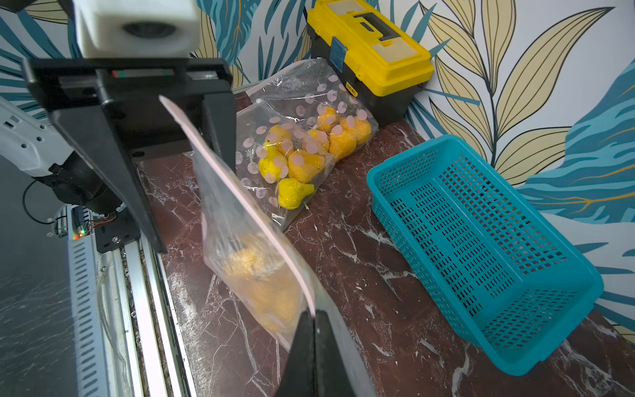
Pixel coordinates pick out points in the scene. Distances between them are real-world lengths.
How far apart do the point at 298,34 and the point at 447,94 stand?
1.654 ft

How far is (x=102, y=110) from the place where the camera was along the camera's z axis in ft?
0.379

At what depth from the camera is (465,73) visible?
0.514 m

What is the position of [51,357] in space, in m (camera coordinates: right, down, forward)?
(-0.410, 0.238, 0.351)

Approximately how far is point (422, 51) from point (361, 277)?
50.5cm

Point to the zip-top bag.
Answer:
(240,206)

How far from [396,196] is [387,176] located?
85 millimetres

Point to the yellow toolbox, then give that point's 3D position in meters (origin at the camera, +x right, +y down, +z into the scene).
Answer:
(371,52), at (0.138, -0.309, 0.515)

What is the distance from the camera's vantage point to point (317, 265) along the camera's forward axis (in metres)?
0.452

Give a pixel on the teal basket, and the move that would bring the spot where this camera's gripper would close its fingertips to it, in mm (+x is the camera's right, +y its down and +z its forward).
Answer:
(481, 240), offset (379, 44, 404)

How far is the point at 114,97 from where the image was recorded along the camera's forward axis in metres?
0.120

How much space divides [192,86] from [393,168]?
0.411 meters

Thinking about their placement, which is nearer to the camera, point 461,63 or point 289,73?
point 461,63

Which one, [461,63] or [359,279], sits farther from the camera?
[461,63]

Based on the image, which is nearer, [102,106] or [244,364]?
[102,106]

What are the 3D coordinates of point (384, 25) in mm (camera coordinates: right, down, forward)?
(189, -411, 578)

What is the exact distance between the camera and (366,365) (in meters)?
0.378

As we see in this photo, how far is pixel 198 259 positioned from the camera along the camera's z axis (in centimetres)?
44.0

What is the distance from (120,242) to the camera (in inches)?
17.22

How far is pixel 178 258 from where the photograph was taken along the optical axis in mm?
438
